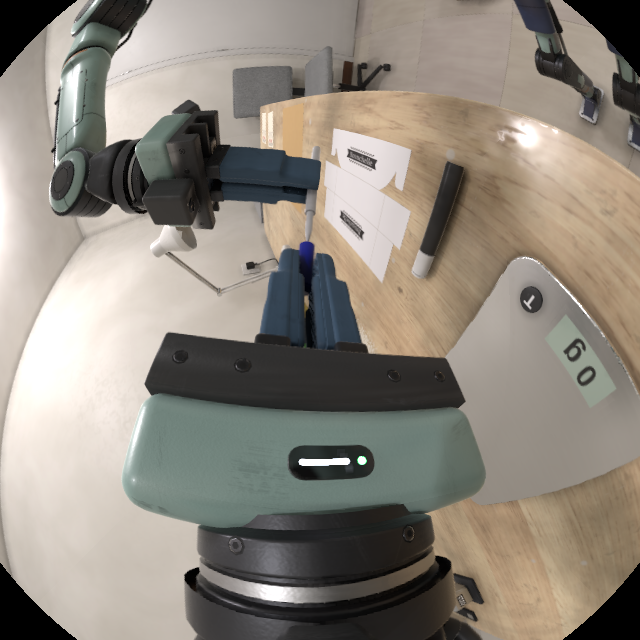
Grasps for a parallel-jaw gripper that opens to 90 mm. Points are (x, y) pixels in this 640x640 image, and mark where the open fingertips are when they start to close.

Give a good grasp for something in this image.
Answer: [[425, 215], [457, 239]]

